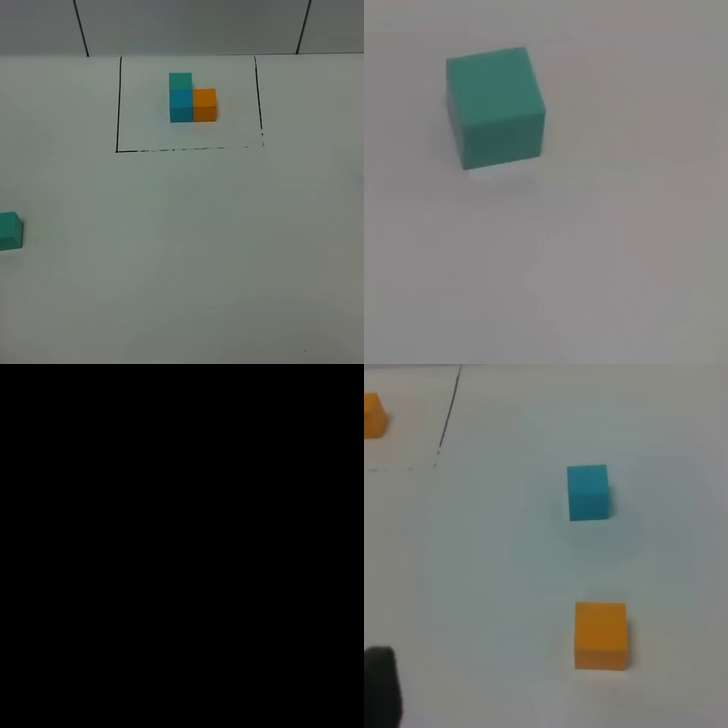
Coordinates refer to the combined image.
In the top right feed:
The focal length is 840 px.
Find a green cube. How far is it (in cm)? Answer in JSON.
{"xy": [496, 110], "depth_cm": 38.1}
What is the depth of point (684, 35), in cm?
46.5
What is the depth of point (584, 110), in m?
0.43
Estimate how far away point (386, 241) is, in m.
0.38
